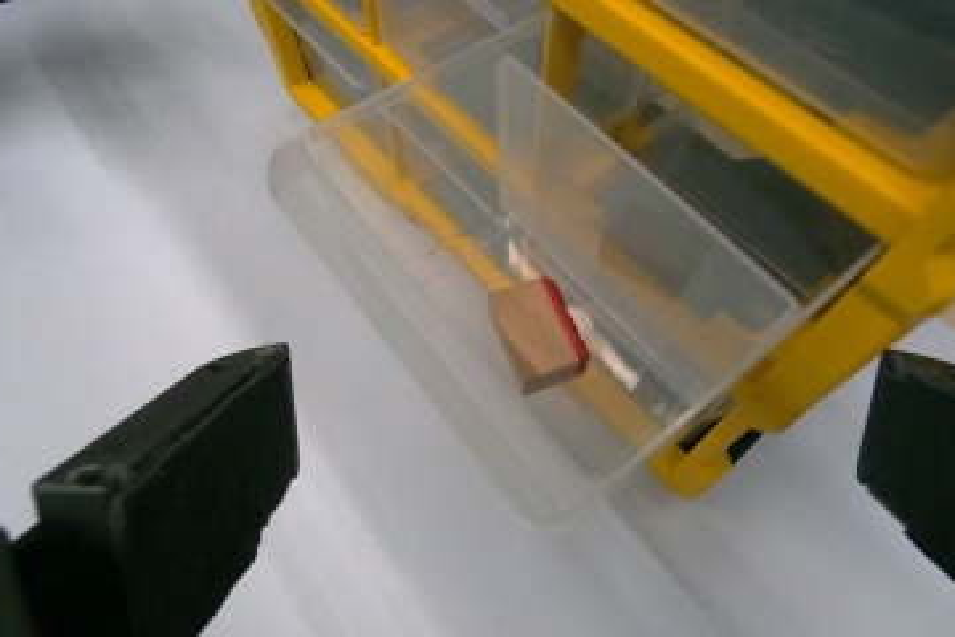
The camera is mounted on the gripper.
Input: Estimate the small wooden block's real width, not how big it looks in the image. In millimeters, please.
Output: 25
Input: i need the depth for the small wooden block
In millimeters, please.
Output: 197
Input: Along its longest axis, how long is the small wooden block (millimeters)?
Output: 36
